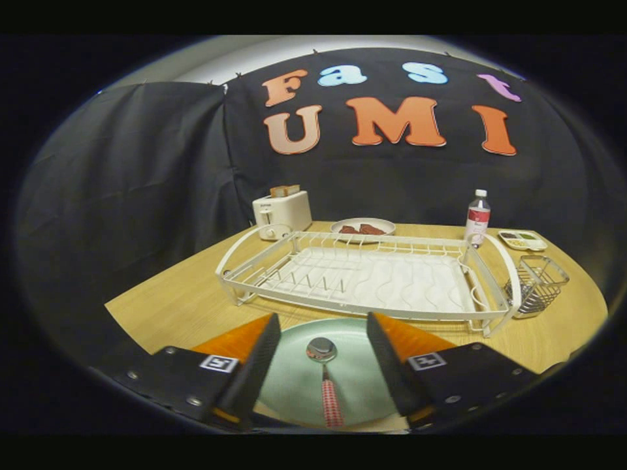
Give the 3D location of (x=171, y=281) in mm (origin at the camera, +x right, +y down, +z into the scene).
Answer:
(-368, 132, 452)

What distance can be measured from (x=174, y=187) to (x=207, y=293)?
75.3 cm

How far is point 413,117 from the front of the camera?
2.042ft

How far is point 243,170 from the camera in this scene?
1.041 m

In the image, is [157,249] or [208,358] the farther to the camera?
[157,249]

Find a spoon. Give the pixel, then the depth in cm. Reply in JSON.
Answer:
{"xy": [324, 372], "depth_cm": 18.2}

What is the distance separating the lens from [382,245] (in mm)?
548

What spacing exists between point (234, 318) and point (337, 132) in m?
0.816

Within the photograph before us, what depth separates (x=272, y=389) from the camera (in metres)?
0.167

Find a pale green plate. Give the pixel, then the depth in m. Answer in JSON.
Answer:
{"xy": [298, 384], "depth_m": 0.174}

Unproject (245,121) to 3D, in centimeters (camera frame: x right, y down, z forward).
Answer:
(-35.2, -68.2, 93.0)

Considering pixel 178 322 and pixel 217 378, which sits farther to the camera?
pixel 178 322

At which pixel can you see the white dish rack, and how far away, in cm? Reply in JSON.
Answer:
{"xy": [369, 277], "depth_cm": 39.5}

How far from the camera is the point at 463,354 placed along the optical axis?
62 mm

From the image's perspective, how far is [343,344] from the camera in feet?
0.738

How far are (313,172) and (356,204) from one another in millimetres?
244

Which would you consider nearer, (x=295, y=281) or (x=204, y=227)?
(x=295, y=281)

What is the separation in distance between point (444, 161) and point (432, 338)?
780 mm

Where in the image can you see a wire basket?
[536,284]

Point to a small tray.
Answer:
(522, 239)

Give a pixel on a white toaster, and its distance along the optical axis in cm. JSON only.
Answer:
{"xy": [281, 212], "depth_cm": 62.4}

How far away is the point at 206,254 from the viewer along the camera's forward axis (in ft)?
1.973

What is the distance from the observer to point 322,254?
516 millimetres
